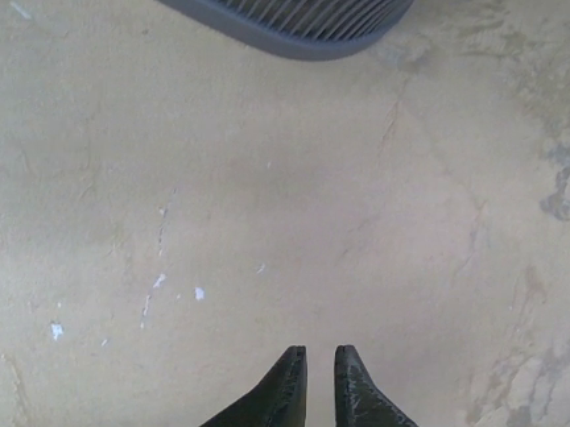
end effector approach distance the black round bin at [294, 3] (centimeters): 17.5
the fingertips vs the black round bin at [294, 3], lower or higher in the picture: lower
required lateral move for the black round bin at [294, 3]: left
